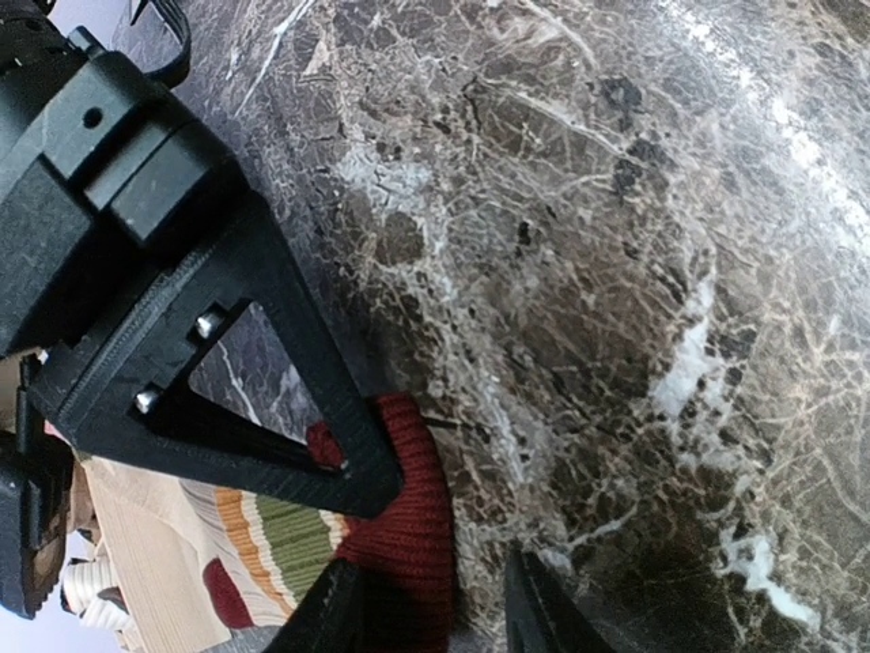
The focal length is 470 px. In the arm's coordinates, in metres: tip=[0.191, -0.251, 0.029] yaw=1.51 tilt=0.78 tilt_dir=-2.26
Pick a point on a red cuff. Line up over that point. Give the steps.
Red cuff: at (407, 502)
Spot straight below the gripper: (487, 542)
Gap right in the picture: about -0.019 m
Gap up in the picture: about 0.010 m
Picture right, in the arm's axes = (cos(yaw), sin(yaw)) = (cos(1.51), sin(1.51)) = (0.061, 0.998)
Picture up, in the arm's axes = (-sin(yaw), cos(yaw)) = (-0.998, 0.061)
Move = gap right * picture right + gap up * picture up = -0.019 * (0.061, 0.998) + 0.010 * (-0.998, 0.061) = (-0.011, -0.018) m
Goal = tip + move = (0.191, -0.251) + (-0.011, -0.018) = (0.180, -0.269) m
Length of the move = sqrt((-0.011)^2 + (-0.018)^2) = 0.021 m
Lined up to begin with (within 0.02 m)? 0.021 >= 0.02, so no
